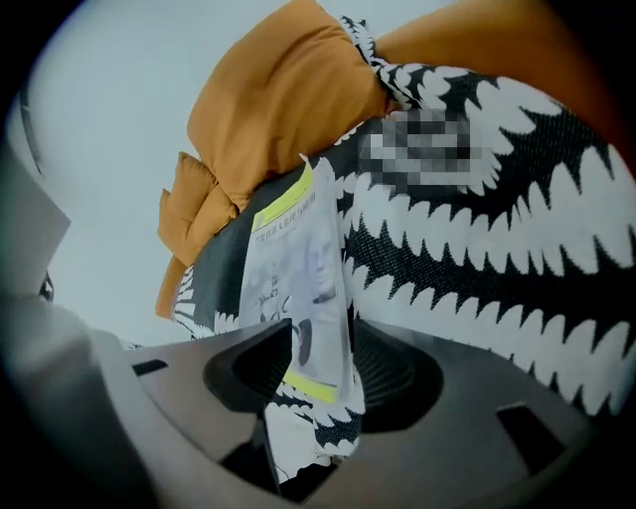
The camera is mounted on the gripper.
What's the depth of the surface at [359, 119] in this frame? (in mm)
205 mm.
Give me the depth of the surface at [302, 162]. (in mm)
300 mm.
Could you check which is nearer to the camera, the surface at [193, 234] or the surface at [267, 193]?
The surface at [267, 193].
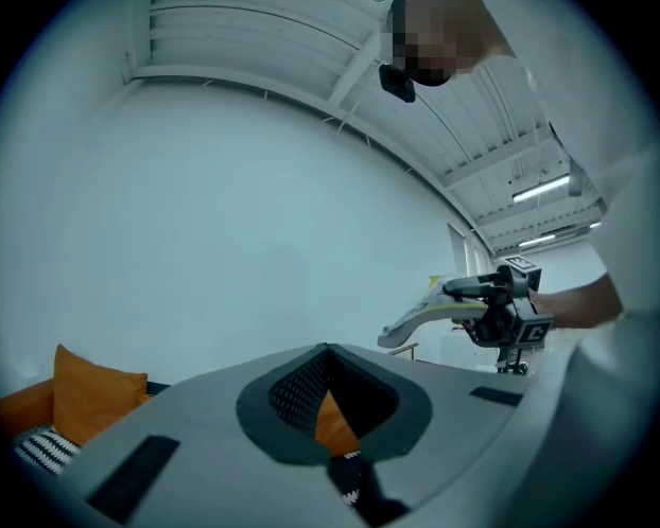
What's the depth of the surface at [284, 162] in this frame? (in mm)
990 mm.
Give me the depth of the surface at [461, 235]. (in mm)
3222 mm.
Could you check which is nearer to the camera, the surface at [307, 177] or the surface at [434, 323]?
The surface at [307, 177].
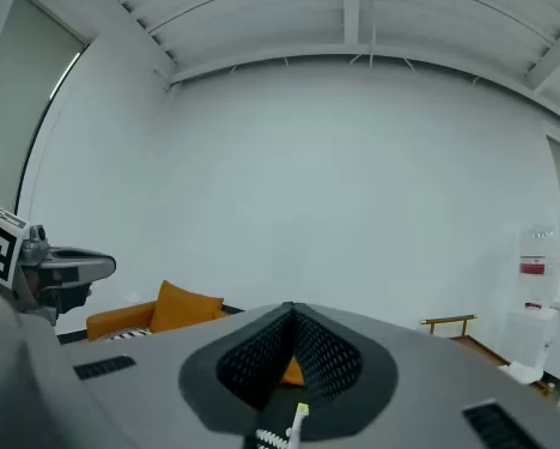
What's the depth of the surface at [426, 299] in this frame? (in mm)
902 mm.
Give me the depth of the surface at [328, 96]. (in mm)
1231 mm.
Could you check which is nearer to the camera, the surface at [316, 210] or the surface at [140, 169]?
The surface at [316, 210].
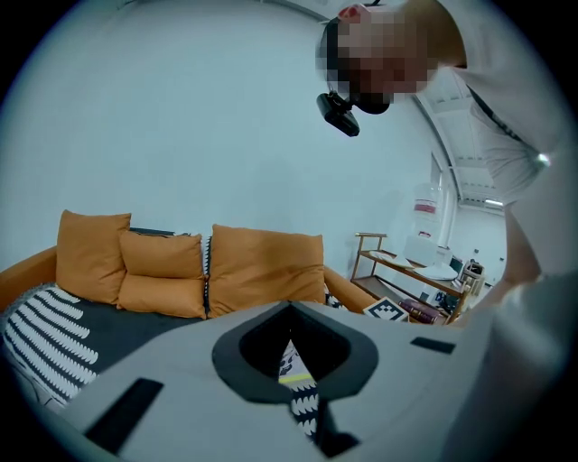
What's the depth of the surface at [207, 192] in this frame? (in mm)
575 mm.
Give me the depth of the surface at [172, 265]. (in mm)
403 mm.
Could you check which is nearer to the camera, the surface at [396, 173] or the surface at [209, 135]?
The surface at [209, 135].
